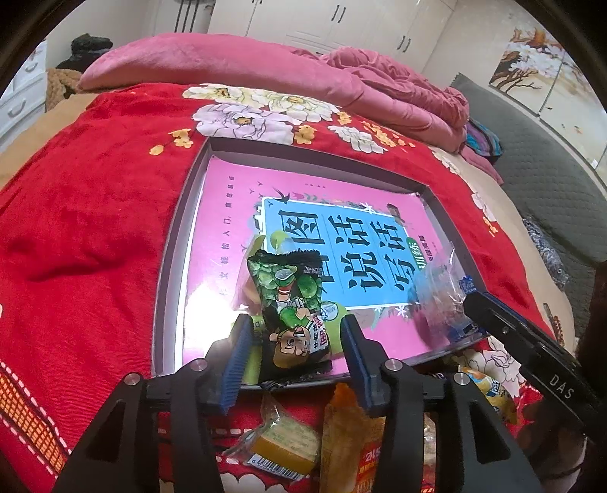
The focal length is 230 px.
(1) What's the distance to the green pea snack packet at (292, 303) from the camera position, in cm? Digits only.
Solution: 10.7
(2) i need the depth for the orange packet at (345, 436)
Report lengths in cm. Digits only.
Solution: 8.7
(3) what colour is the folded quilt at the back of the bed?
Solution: The folded quilt is pink.
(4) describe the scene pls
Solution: A two-fingered black gripper is over a bed, with a shallow tray and several wrapped snacks in front of it. Folded bedding lies further back, with a padded headboard on the right and white cabinets behind.
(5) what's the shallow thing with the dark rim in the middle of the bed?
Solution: It's a shallow box or tray with a pink and blue printed sheet in the bottom.
